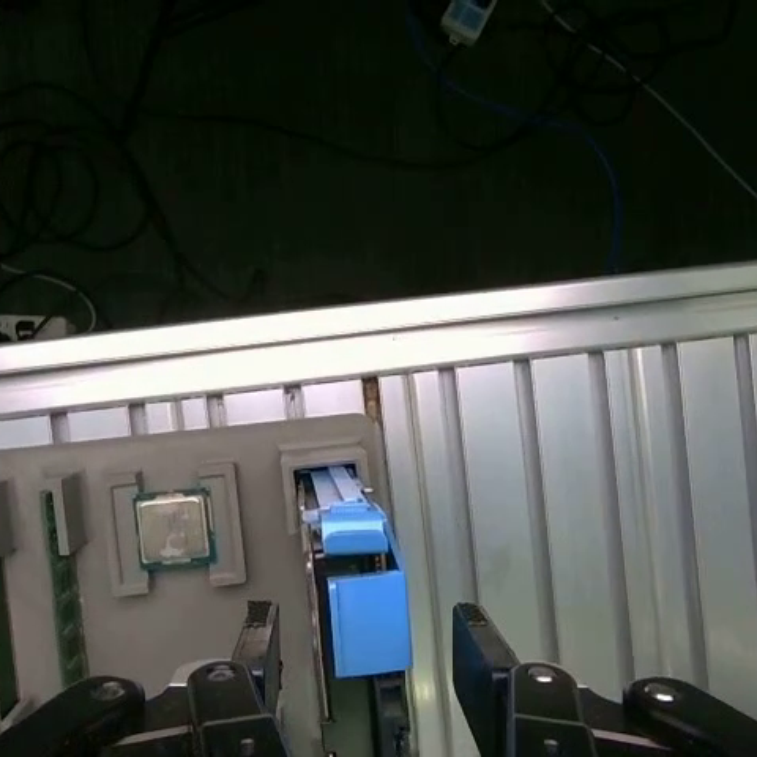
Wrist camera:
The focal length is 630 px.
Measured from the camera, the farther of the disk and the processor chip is the processor chip.
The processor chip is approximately 3.6 cm in width.
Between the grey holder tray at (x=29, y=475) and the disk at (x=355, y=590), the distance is 21.1 cm.
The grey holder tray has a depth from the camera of 30.6 cm.
